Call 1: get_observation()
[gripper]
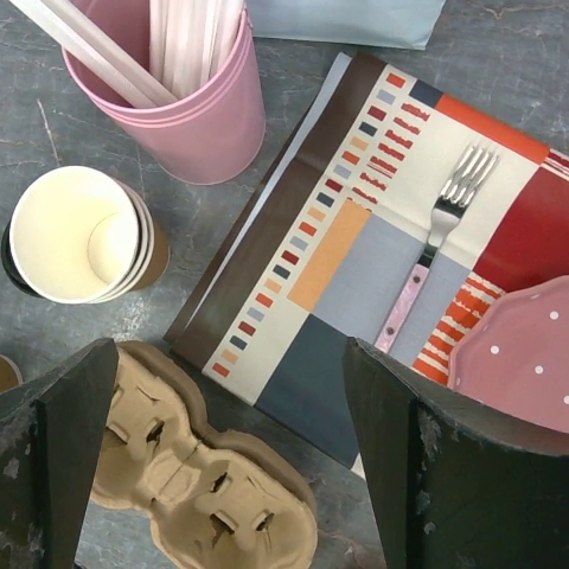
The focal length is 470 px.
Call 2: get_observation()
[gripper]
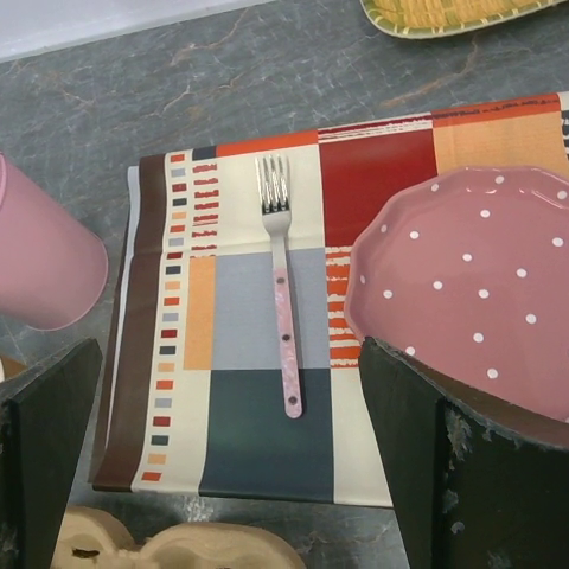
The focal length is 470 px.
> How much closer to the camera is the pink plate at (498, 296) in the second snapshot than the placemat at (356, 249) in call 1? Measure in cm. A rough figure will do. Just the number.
7
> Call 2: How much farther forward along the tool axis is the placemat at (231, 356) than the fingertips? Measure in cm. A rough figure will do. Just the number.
11
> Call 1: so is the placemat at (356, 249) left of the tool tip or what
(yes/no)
No
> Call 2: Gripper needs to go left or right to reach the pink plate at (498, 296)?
right
